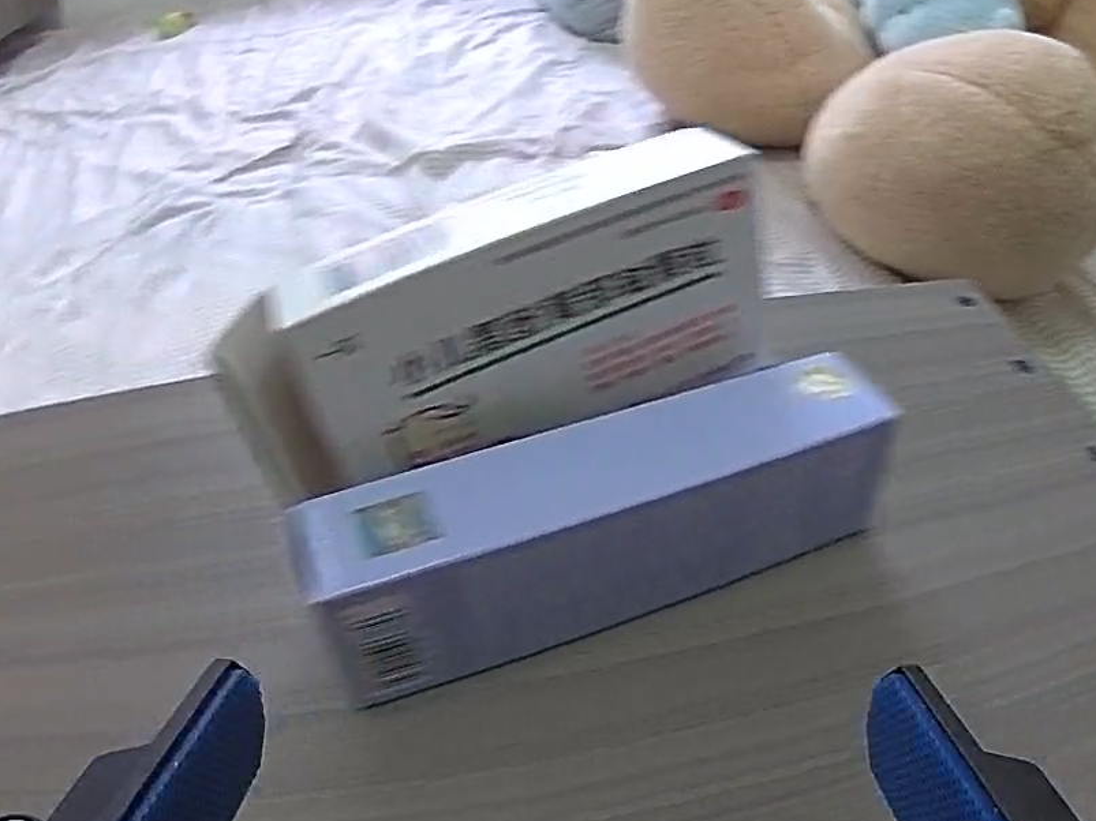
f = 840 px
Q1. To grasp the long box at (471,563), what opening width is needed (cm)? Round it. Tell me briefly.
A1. About 5 centimeters.

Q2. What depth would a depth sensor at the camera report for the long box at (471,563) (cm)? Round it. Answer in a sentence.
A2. The camera is 18 centimeters from the long box at (471,563).

